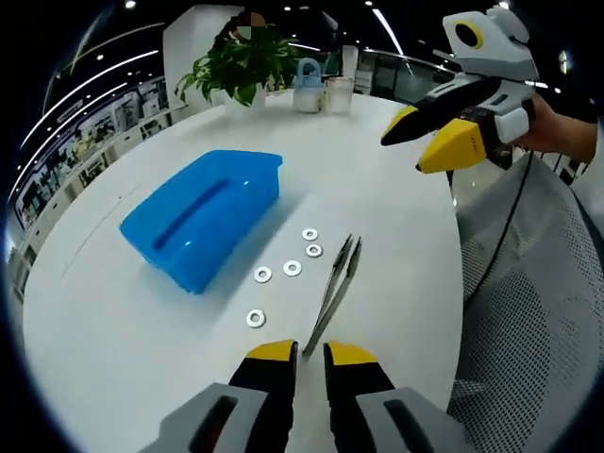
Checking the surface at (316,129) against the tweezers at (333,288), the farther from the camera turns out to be the surface at (316,129).
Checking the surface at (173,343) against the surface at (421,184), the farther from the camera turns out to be the surface at (421,184).
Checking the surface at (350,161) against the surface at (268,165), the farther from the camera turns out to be the surface at (350,161).
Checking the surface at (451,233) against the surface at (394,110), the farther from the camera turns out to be the surface at (394,110).
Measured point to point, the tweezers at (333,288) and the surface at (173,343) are 150 mm apart.
